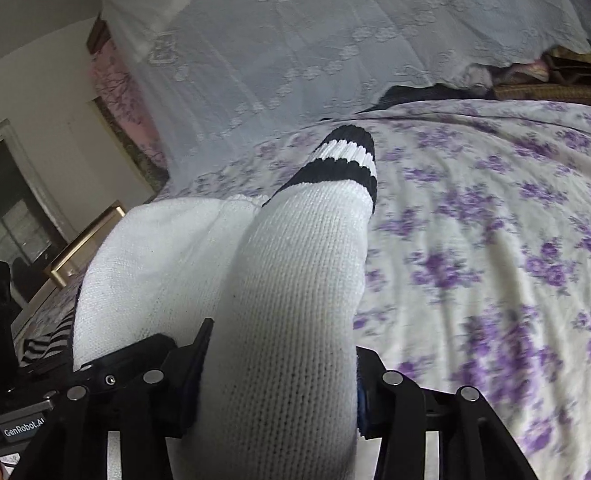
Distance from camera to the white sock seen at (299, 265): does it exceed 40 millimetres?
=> Yes.
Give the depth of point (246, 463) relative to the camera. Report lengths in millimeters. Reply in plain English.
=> 56 millimetres.
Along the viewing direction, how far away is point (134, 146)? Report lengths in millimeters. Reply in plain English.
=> The depth is 1438 millimetres.
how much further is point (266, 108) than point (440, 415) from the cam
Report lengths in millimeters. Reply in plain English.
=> About 721 millimetres further away.
